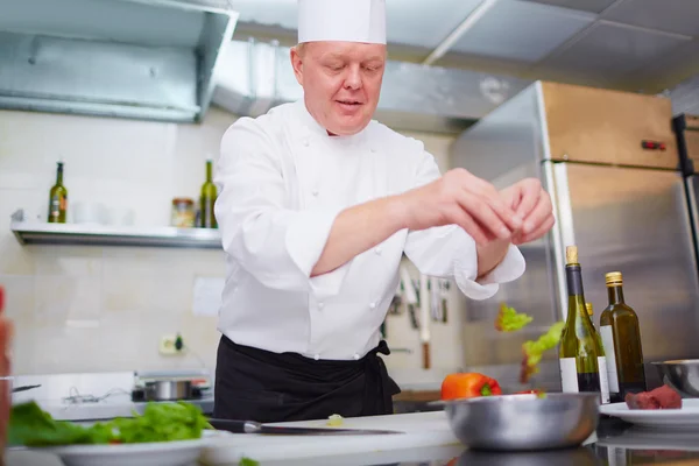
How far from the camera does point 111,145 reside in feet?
9.23

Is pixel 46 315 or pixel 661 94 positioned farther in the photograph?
pixel 661 94

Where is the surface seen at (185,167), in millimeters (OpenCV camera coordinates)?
(-767, -308, 2918)

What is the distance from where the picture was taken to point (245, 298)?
1.30 meters

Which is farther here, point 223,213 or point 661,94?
point 661,94

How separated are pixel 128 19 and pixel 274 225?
6.18ft

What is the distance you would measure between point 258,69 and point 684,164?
2.07 m

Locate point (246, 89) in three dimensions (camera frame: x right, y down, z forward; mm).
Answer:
(-452, -631, 2730)

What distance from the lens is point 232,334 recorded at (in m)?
1.33

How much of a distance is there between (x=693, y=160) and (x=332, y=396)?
250 centimetres

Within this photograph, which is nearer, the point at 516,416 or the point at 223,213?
the point at 516,416

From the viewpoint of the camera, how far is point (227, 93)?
2787 mm

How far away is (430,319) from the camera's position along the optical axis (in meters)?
3.27

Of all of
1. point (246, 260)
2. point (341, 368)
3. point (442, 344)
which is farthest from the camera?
point (442, 344)

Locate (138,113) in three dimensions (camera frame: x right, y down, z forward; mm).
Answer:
(-944, -533, 2781)

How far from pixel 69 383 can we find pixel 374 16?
197 cm

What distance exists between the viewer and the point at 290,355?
1.27m

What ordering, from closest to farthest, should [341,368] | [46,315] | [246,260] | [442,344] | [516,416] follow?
[516,416], [246,260], [341,368], [46,315], [442,344]

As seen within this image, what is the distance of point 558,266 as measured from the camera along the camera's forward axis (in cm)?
255

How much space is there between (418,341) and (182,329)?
120 cm

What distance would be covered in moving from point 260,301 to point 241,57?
175 centimetres

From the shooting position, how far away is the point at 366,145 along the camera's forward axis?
149 cm

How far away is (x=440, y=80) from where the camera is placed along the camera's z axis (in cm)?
313
